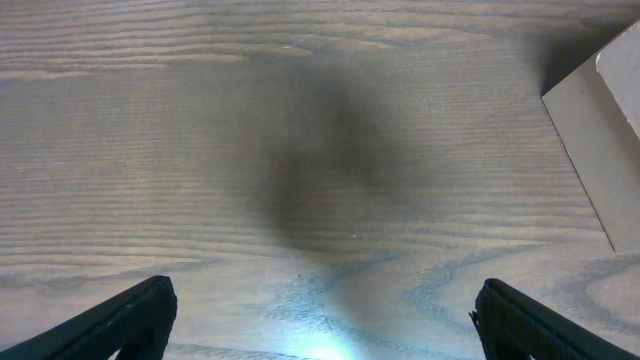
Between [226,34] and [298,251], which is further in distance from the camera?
[226,34]

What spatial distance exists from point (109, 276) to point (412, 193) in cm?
26.0

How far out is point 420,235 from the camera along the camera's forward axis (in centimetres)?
25.6

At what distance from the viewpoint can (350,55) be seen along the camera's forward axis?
11.67 inches

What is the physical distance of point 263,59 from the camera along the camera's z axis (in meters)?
0.303

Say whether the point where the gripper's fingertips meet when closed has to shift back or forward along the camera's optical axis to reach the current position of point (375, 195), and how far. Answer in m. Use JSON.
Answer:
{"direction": "forward", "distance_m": 0.171}

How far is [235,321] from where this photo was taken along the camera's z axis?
253mm

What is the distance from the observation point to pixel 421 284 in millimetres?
248

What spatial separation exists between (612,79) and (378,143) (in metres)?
0.157

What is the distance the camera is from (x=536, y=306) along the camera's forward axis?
0.074 meters

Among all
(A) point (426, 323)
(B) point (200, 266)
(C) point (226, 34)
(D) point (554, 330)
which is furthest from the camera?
(C) point (226, 34)

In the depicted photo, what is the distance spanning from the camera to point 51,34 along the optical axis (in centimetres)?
32.9

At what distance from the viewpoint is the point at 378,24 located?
302 mm

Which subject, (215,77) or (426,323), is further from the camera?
(215,77)

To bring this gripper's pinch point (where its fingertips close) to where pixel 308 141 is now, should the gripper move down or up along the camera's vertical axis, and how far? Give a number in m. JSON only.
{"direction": "up", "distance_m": 0.067}

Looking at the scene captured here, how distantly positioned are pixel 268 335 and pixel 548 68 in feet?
1.058

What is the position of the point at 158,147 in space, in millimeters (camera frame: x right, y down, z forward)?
(-148, -30, 291)

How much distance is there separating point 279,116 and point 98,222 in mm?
182

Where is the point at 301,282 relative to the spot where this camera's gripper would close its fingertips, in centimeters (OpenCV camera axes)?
(-1.6, 4.7, 16.0)

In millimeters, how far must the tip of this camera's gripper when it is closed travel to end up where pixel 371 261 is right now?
167

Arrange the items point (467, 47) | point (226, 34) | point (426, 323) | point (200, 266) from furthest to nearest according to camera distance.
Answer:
point (226, 34)
point (467, 47)
point (200, 266)
point (426, 323)

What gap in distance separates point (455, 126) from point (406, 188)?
6.9 cm

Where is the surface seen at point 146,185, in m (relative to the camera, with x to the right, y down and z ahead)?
(-0.154, 0.004, 0.284)

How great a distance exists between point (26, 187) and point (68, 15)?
0.182 meters

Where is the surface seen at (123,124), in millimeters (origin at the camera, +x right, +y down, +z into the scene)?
(-184, -52, 299)

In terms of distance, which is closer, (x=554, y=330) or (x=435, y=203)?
(x=554, y=330)

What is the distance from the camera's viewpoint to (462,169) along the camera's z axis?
0.265m
